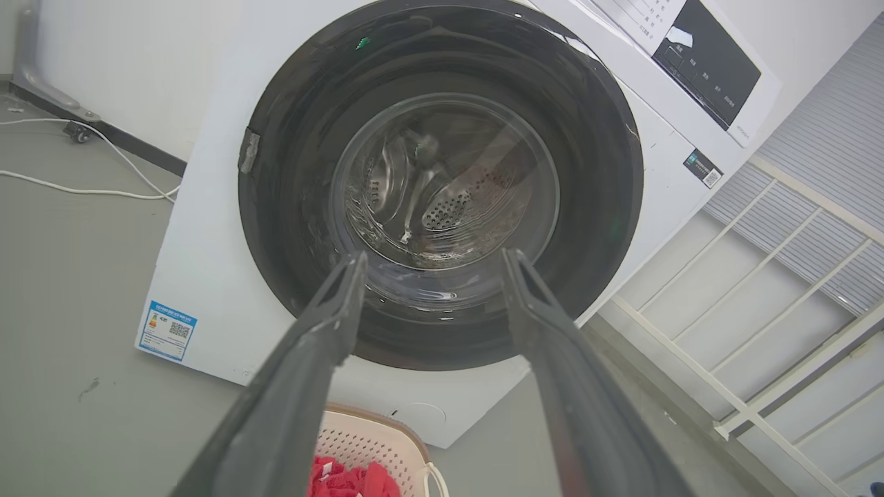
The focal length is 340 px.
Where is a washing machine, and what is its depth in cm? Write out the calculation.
Location: (434, 132)
Endpoints: (208, 109), (654, 250)
Size in pixels = √((654 - 208)² + (250 - 109)²) = 468 px
True size ≈ 61.3 cm
Distance from the camera = focal length × true size / size in pixels = 340 × 61.3 / 468 = 44.5 cm
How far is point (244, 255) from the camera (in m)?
0.462
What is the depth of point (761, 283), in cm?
142.2
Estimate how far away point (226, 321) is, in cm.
51.2
